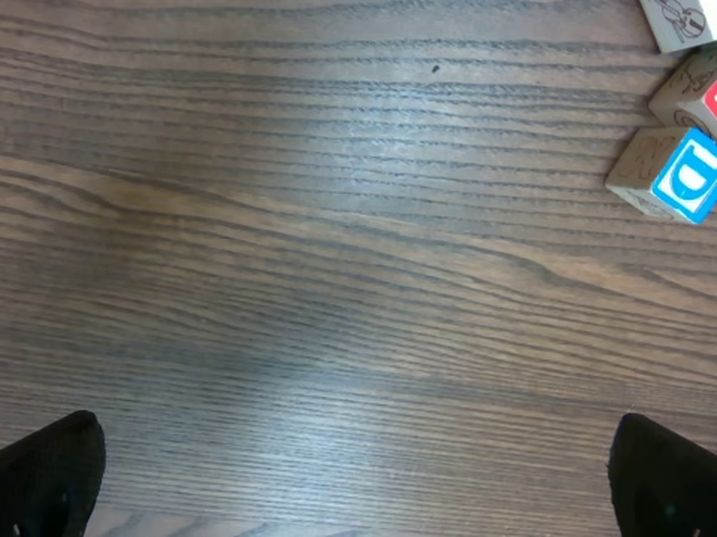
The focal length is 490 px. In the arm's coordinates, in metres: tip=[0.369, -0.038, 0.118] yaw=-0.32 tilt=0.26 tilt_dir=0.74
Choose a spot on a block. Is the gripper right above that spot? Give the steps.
Block: pixel (671, 176)
Spot straight below the gripper: (311, 281)
Error right in the picture ≈ 0.142 m
Error up in the picture ≈ 0.048 m
Picture right, in the arm's axes = (cos(yaw), sin(yaw)) = (cos(-0.32), sin(-0.32)) = (0.949, -0.315)
Picture up, in the arm's axes = (-sin(yaw), cos(yaw)) = (0.315, 0.949)
Move = error right * picture right + error up * picture up = 0.142 * (0.949, -0.315) + 0.048 * (0.315, 0.949) = (0.150, 0.001) m
New position = tip + move = (0.369, -0.038) + (0.150, 0.001) = (0.519, -0.037) m
Distance to move = sqrt(0.150^2 + 0.001^2) = 0.150 m
Lined up (within 0.02 m)? 0.150 >= 0.02, so no
